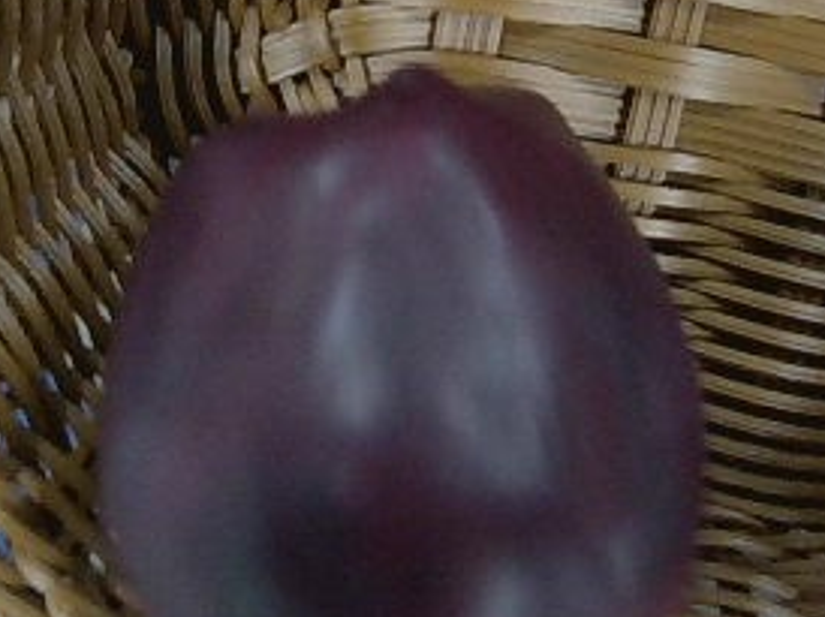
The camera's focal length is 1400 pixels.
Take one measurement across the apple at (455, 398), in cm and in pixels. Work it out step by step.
Actual span: about 8.2 cm
Edges: (100, 508), (681, 329)
Span in the image = sqrt((681 - 100)^2 + (508 - 329)^2) = 608 px
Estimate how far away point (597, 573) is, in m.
0.177
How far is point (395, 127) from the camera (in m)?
0.171
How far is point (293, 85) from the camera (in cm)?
23.6
